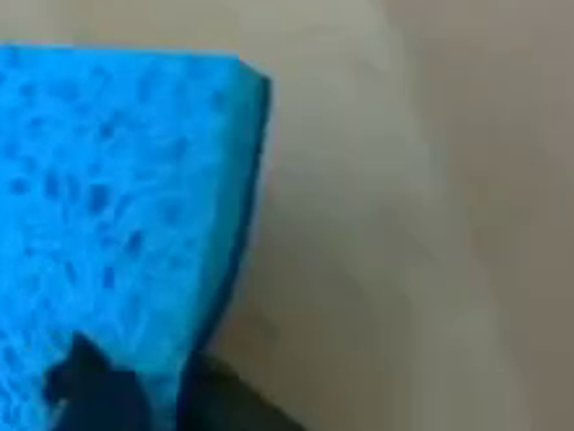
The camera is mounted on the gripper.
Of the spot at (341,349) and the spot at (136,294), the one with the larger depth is the spot at (341,349).
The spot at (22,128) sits 98 millimeters from the camera.
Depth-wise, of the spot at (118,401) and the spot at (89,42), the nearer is the spot at (118,401).
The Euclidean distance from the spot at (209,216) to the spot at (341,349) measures 39 millimeters.
